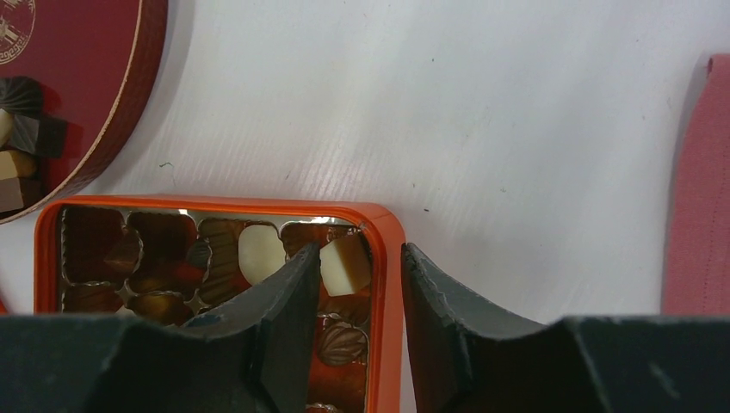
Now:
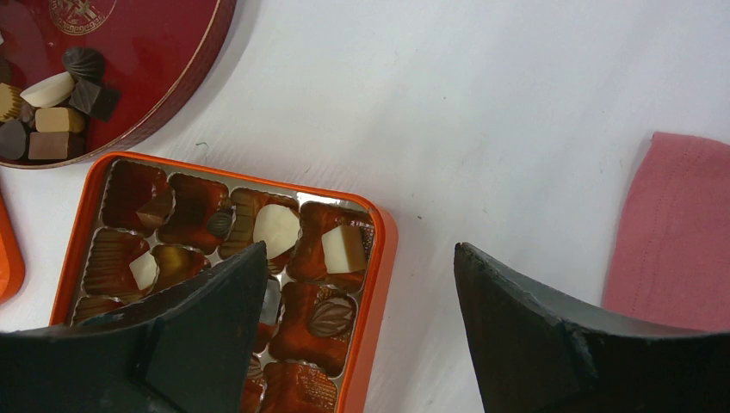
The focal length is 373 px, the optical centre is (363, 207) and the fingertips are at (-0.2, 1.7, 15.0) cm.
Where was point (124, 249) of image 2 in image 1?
[104, 300]
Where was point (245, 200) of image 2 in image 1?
[220, 227]
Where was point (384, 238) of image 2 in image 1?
[384, 247]
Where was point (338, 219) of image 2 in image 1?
[331, 231]
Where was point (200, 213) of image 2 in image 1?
[178, 246]
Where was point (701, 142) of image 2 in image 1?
out of view
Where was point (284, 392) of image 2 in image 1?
out of view
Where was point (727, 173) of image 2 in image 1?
out of view
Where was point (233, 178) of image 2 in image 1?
[196, 210]
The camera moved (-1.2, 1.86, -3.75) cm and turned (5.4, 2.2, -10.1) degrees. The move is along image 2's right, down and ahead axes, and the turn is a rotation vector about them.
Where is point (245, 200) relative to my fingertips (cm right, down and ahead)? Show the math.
Same point in image 1: (220, 227)
Lens distortion: small
Without the rotation = (220, 227) rotated by (-5.4, -2.2, 10.1) degrees = (198, 236)
Shift in x = 198 - 245 = -47 px
Pixels from centre = 198 - 363 = -165 px
Depth = (focal length * move right - pixels from centre * move ahead) / shift = (373 * (-1.2) - (-165) * (-3.75)) / (-47) = (-447.6 - 618.75) / (-47) = -1066.35 / (-47) = 22.7 cm
Right of the camera = (x - centre x) * depth / focal length = (245 - 363) * 22.7 / 373 = -7.2 cm
Down from the camera = (y - centre y) * depth / focal length = (200 - 207) * 22.7 / 373 = -0.4 cm
Offset = (right, down, depth) - fingertips = (-7.2, -0.4, 22.7) - (-0.2, 1.7, 15.0) = (-7.0, -2.1, 7.7) cm
If I closed now, would that point be between the fingertips? no
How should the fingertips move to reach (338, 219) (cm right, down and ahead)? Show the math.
Same point in image 1: (331, 231)
Lens distortion: small
Without the rotation = (331, 231) rotated by (-5.4, -2.2, 10.1) degrees = (309, 259)
Shift in y = 259 - 219 = 40 px
Pixels from centre = 259 - 207 = 52 px
Depth = (focal length * move down - pixels from centre * move ahead) / shift = (373 * 1.86 - 52 * (-3.75)) / 40 = (693.78 - (-195)) / 40 = 888.78 / 40 = 22.2 cm
Right of the camera = (x - centre x) * depth / focal length = (338 - 363) * 22.2 / 373 = -1.5 cm
Down from the camera = (y - centre y) * depth / focal length = (219 - 207) * 22.2 / 373 = 0.7 cm
Offset = (right, down, depth) - fingertips = (-1.5, 0.7, 22.2) - (-0.2, 1.7, 15.0) = (-1.3, -1.0, 7.2) cm
If I closed now, would that point be between the fingertips? no
